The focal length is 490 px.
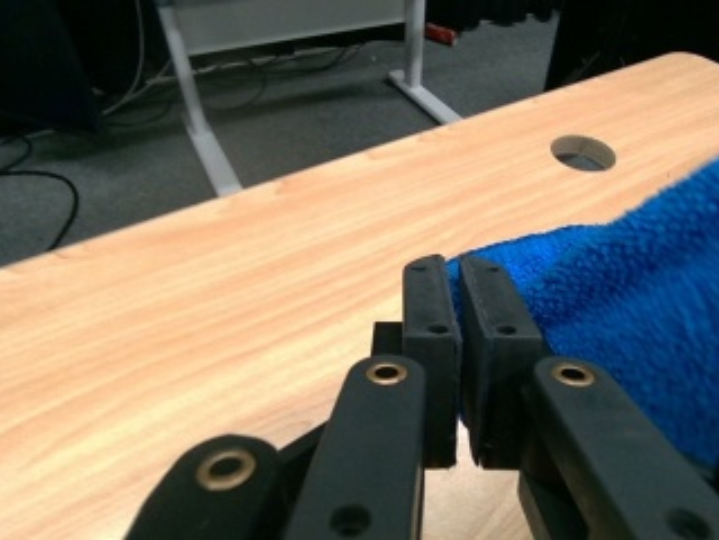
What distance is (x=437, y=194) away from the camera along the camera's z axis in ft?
1.088

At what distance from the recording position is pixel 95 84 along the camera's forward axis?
1623 millimetres

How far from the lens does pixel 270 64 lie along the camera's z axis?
6.113ft

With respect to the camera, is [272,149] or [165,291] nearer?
[165,291]

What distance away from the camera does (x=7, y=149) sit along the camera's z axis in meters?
1.504

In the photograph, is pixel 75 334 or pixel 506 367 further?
pixel 75 334

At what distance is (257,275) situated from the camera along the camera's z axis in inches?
11.20

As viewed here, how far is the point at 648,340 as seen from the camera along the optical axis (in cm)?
9.0

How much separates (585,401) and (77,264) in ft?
0.983

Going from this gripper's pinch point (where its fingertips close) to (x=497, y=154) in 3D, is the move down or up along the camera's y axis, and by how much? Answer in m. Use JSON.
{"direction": "up", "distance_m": 0.096}

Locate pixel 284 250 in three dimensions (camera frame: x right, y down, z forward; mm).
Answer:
(-44, -11, 297)

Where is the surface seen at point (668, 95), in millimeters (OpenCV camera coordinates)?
(285, -161, 423)

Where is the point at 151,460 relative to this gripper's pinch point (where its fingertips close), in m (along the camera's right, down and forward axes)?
(-0.107, 0.073, 0.102)

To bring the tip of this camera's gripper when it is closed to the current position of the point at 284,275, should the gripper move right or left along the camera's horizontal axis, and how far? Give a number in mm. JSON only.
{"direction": "left", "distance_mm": 62}

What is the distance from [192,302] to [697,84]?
19.17 inches

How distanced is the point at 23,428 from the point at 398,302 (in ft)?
0.594

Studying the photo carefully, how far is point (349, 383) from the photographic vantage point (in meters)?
0.069

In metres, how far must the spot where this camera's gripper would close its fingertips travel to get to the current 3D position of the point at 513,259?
0.038

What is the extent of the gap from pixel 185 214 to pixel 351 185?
10.9 cm

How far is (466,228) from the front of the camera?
308mm

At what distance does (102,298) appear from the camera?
275 millimetres

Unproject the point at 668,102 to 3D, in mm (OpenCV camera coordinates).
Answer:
(279, -151, 415)

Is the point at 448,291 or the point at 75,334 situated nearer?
the point at 448,291

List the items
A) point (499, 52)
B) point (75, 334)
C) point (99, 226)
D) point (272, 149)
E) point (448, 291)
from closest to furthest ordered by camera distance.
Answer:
point (448, 291) → point (75, 334) → point (99, 226) → point (272, 149) → point (499, 52)

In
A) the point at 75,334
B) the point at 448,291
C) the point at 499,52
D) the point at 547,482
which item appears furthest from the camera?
the point at 499,52

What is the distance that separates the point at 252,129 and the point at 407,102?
53.4 cm

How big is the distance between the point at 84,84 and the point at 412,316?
138.0cm
